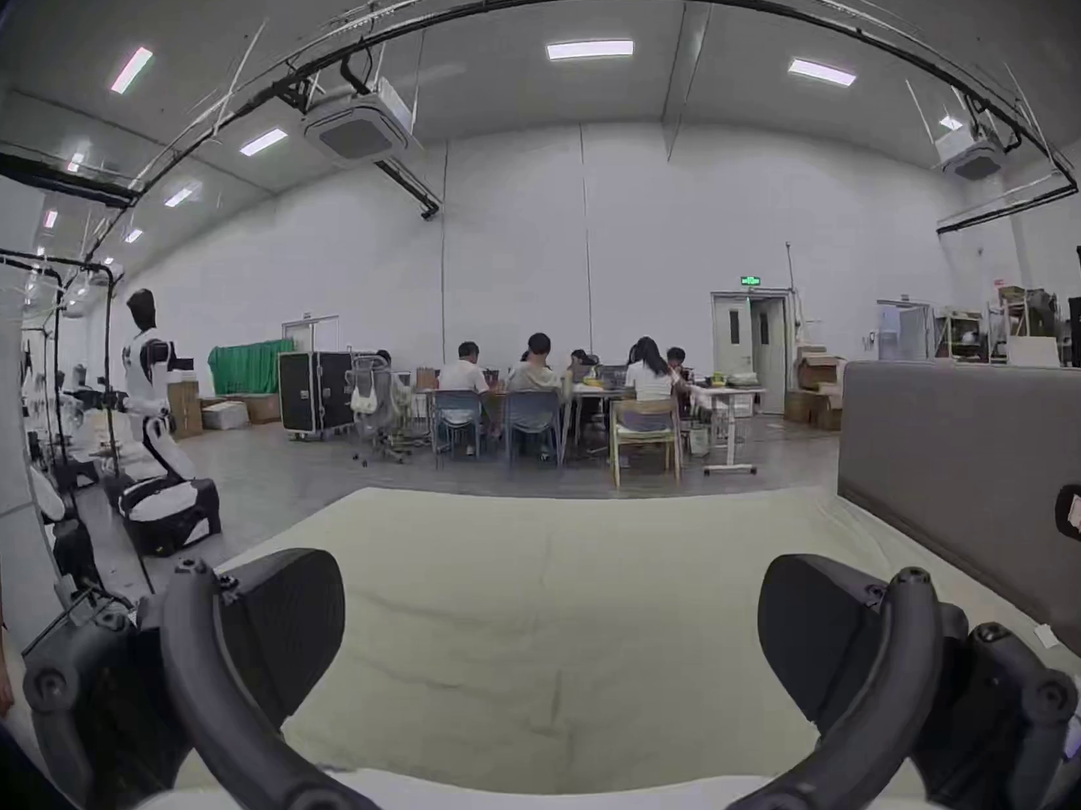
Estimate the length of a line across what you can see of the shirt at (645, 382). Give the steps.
Real size ≈ 40.4 cm
Edge pixels: (626, 375), (672, 392)
Size in pixels = √((672 − 626)² + (392 − 375)²) = 49 px
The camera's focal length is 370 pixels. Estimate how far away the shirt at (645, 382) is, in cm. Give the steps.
Depth = focal length × real size / size in pixels = 370 × 40.4 / 49 = 305.1 cm
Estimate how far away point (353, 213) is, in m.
6.406
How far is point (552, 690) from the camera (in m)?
0.467
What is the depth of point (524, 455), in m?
4.070
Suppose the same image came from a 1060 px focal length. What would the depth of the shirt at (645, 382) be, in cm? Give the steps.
Depth = focal length × real size / size in pixels = 1060 × 40.4 / 49 = 874.0 cm
